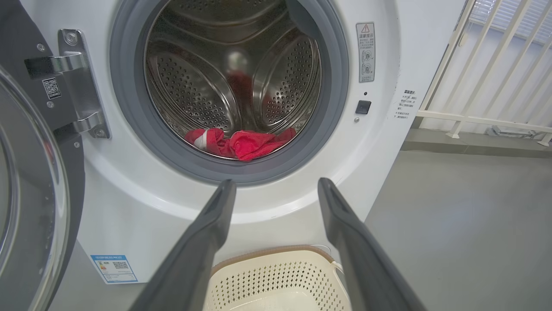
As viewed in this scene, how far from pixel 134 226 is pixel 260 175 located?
9.79 inches

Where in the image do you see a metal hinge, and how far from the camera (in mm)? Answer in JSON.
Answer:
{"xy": [79, 82], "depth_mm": 251}

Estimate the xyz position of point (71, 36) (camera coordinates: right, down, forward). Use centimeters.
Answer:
(-23.9, -15.1, 23.1)

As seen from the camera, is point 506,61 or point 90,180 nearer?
point 90,180

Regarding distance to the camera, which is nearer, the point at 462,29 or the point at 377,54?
the point at 377,54

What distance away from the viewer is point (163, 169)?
1.176ft

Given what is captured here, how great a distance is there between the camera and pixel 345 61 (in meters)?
0.305

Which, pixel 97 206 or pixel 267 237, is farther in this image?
pixel 267 237

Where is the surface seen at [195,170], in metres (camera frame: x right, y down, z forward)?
(-0.144, 0.008, 0.376)

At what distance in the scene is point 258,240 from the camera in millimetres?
483

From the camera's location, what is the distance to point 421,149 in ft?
4.485

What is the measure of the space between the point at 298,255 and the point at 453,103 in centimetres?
155.5

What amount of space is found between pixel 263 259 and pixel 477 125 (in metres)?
1.844

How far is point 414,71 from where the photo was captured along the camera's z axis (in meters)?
0.317

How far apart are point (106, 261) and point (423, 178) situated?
133.4 centimetres

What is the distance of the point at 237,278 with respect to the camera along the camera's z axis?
0.471 m

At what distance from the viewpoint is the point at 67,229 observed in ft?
0.689

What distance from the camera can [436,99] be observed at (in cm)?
135.5
